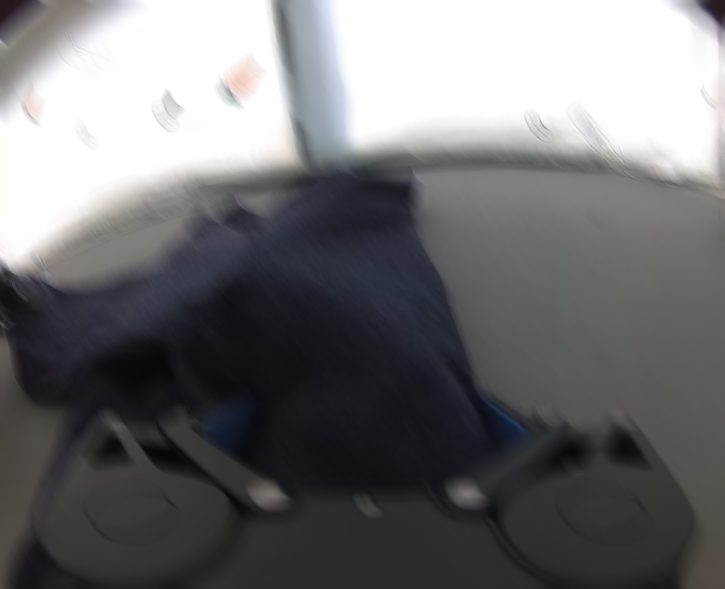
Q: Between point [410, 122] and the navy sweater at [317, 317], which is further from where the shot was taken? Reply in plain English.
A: I'd go with point [410, 122].
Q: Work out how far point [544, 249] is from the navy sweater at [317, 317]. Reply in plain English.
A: The distance is about 21.0 cm.
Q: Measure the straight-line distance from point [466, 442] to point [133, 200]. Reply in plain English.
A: Just about 63.9 cm.
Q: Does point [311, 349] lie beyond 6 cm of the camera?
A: Yep
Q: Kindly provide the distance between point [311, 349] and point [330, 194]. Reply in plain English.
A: Close to 15.5 cm.
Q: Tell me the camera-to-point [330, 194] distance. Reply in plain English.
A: Somewhere near 24.8 cm.
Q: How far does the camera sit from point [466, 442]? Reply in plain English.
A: It's roughly 10.3 cm from the lens.
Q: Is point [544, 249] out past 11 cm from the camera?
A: Yep
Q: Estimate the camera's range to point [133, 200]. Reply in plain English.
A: Around 47.3 cm.
